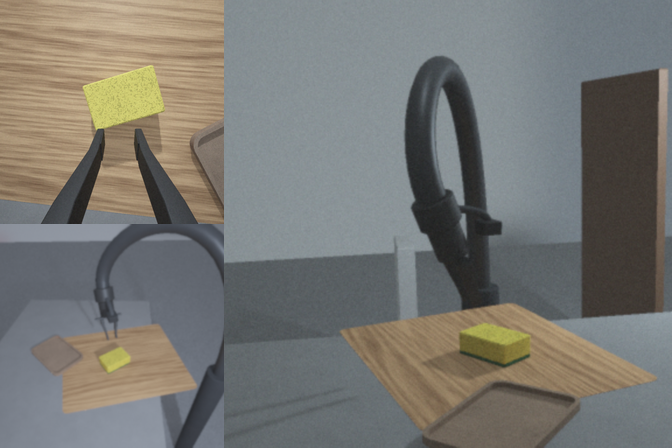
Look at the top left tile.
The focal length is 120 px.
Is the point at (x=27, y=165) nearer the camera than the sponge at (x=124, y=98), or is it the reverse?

The sponge at (x=124, y=98).

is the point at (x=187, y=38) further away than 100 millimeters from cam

Yes.

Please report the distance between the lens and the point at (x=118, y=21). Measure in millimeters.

207 millimeters.

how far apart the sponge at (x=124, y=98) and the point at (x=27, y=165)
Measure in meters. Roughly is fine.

0.23 meters.

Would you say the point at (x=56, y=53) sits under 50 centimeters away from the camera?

Yes.

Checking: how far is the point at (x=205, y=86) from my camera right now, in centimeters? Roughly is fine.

20 centimeters.

